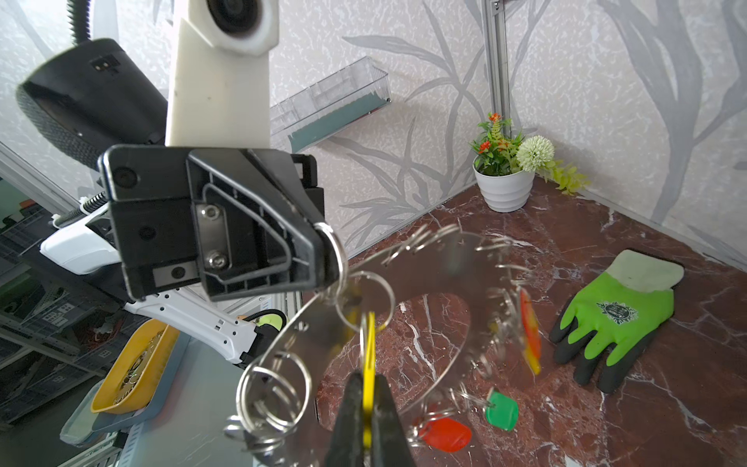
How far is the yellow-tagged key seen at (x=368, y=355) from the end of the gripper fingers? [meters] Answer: 0.014 m
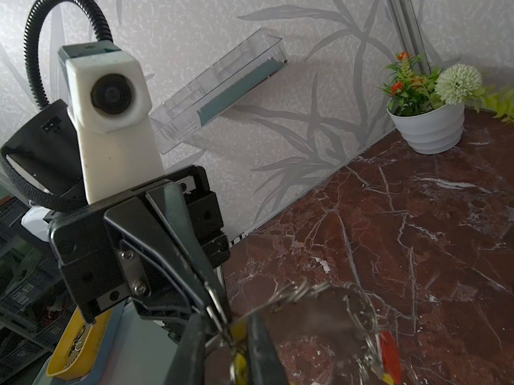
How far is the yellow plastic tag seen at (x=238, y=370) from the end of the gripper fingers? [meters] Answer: 0.027 m
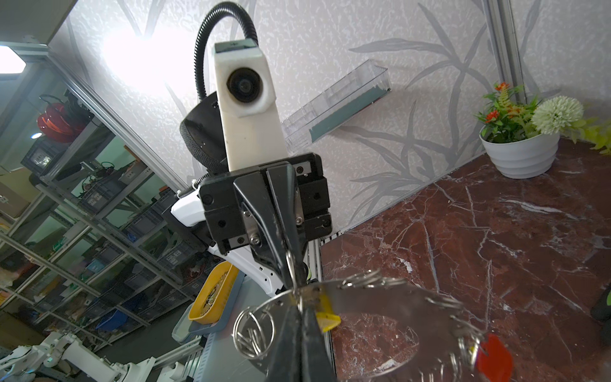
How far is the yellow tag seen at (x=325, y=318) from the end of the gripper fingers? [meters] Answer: 0.026 m
